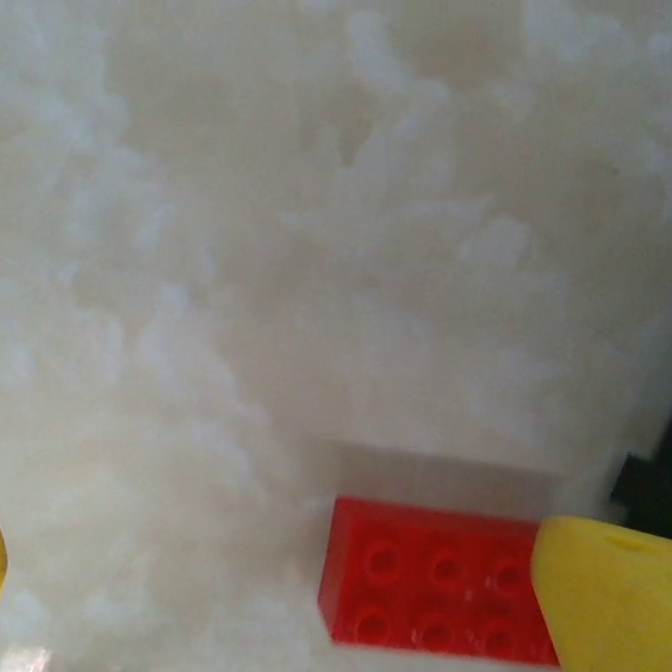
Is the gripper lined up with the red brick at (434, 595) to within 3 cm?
No.
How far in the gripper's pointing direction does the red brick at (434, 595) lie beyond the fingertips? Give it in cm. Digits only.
2.4
